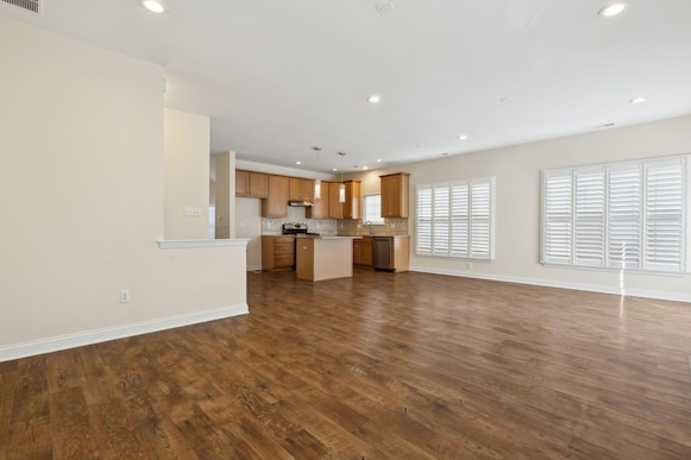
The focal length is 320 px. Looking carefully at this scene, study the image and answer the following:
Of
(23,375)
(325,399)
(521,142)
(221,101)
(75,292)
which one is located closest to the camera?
(325,399)

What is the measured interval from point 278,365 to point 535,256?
5742 millimetres

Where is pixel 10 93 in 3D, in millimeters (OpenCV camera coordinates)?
(-2807, -1144, 2802)

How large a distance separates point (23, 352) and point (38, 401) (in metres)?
1.06

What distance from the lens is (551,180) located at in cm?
607

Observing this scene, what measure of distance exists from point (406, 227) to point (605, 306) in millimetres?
4783

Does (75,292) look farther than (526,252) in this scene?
No

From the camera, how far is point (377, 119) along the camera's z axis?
5.13m

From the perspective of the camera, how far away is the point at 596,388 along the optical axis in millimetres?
2172

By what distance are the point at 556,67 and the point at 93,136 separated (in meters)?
4.71

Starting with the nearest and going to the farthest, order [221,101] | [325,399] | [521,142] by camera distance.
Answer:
[325,399] → [221,101] → [521,142]

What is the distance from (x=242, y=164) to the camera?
27.4 feet

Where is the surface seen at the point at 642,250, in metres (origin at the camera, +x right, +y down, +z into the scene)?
(4.85, 0.33, 5.04)

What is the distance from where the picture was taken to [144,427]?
69.3 inches

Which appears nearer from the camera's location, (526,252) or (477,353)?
(477,353)

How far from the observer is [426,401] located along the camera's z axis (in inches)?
79.2

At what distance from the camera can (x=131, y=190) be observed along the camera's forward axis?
3339 mm

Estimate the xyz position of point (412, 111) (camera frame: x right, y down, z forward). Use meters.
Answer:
(1.00, -1.76, 4.75)

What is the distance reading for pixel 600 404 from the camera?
1963mm

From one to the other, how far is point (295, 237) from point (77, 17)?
5.88 meters

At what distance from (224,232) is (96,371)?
15.3ft

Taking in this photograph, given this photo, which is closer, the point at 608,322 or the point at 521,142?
the point at 608,322

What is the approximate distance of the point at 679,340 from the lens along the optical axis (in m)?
3.09
